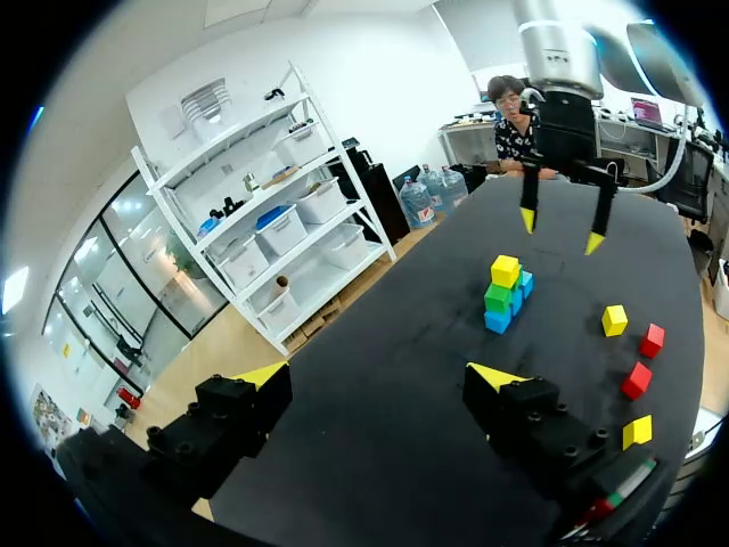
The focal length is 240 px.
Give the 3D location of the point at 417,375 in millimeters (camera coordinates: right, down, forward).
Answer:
(59, 137, 317)

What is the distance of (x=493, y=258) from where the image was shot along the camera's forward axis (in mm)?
431

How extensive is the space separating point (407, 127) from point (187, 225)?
2.209 meters

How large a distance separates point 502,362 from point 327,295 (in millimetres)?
1471

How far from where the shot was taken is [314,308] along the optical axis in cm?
161.2

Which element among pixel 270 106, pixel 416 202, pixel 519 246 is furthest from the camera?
pixel 416 202

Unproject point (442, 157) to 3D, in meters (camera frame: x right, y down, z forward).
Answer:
(0.780, -1.411, 2.473)

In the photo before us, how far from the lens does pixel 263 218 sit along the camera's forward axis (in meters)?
1.464

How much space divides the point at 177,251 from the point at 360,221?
226.5 centimetres

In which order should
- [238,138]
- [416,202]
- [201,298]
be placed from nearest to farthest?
[238,138]
[416,202]
[201,298]

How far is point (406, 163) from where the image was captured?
2269 millimetres

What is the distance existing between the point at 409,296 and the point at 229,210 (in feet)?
4.616

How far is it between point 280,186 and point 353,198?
0.650 metres

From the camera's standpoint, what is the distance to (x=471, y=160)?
2.566 meters

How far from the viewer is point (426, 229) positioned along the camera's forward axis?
2047 millimetres

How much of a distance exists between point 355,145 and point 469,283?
177.3 centimetres

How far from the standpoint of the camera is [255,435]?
0.066m

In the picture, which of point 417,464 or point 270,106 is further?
point 270,106

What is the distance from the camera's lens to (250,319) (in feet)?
4.455

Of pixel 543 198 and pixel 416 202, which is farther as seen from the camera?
pixel 416 202

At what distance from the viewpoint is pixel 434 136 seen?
2.314m

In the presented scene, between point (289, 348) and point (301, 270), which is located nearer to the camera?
point (289, 348)

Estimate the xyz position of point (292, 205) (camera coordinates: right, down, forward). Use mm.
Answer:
(-517, -453, 1377)
